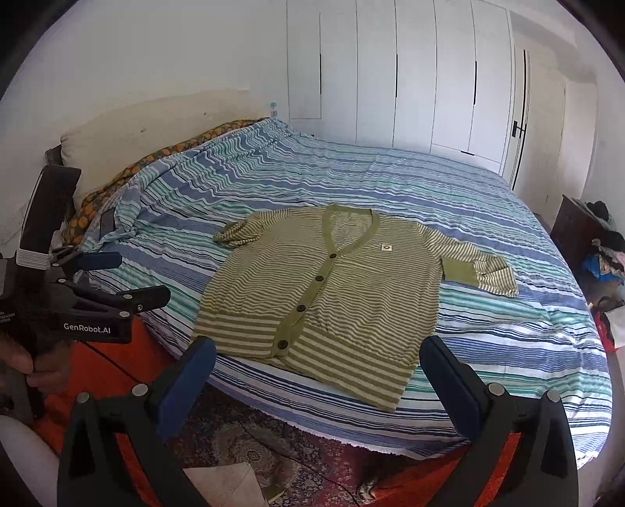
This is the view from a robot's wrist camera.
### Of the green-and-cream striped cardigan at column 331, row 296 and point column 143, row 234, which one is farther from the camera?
point column 143, row 234

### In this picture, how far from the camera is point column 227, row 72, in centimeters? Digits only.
129.7

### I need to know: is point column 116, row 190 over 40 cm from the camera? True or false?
true

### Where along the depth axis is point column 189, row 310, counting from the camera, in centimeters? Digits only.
41.8

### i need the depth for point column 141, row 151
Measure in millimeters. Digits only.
823

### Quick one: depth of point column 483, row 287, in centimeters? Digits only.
44.3

